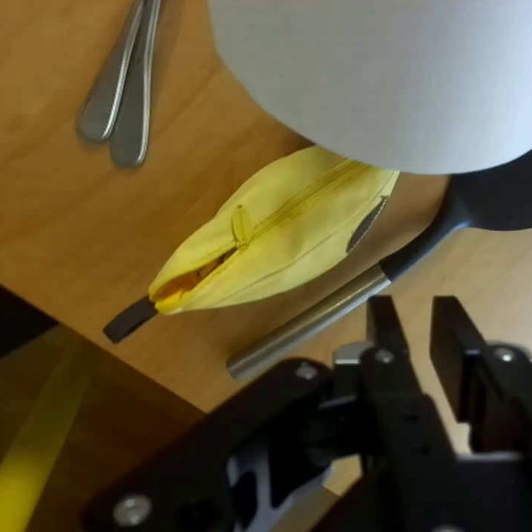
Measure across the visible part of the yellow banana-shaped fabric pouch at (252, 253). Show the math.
True size ≈ 7.6 cm
Opposite edges: (215, 215), (287, 289)
Size in pixels = √((287 - 215)² + (289 - 215)²) = 103 px
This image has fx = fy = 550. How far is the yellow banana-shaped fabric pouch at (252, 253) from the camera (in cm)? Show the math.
Depth = focal length · true size / size in pixels = 550 · 7.6 / 103 = 40.6 cm
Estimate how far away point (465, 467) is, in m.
0.091
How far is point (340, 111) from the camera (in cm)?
17.7
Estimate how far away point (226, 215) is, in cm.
38.2
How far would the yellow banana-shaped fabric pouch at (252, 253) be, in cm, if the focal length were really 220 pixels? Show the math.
Depth = focal length · true size / size in pixels = 220 · 7.6 / 103 = 16.2 cm
